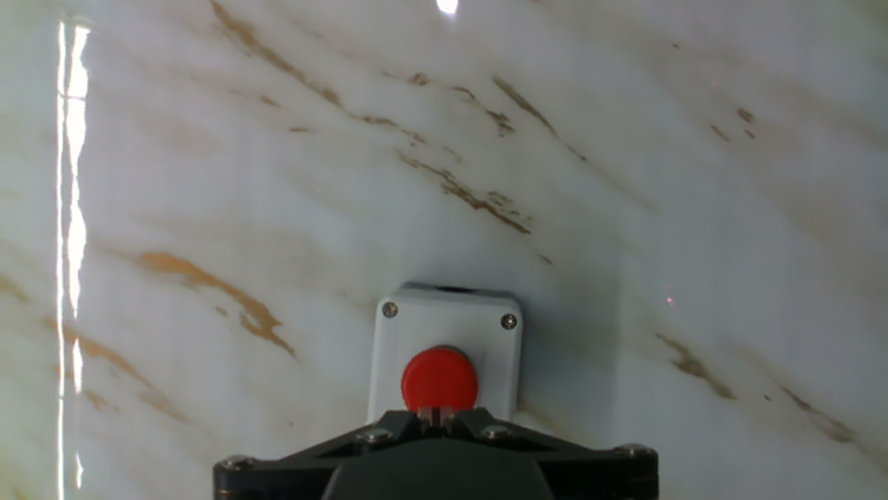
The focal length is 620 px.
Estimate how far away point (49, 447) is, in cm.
38.2
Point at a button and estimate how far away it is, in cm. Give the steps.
Location: (439, 381)
Endpoints: (403, 378), (476, 378)
Span in pixels = 476 - 403 = 73 px
Actual span: about 3.1 cm
Depth = focal length * actual span / span in pixels = 620 * 3.1 / 73 = 26.3 cm
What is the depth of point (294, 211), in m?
0.364
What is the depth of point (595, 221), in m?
0.351
